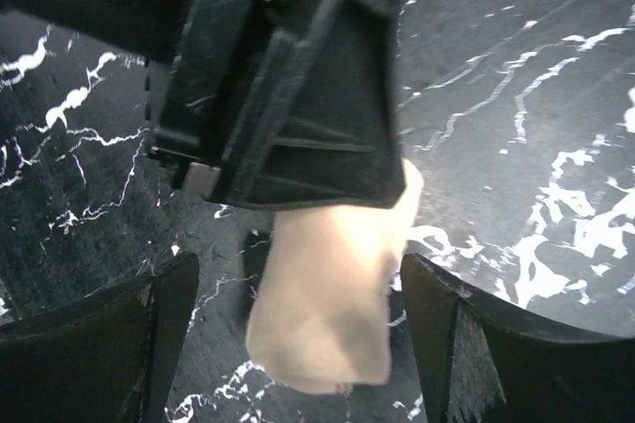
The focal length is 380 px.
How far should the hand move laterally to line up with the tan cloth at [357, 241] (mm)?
right by 24 millimetres

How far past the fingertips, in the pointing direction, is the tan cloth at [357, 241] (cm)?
roughly 1.1 centimetres

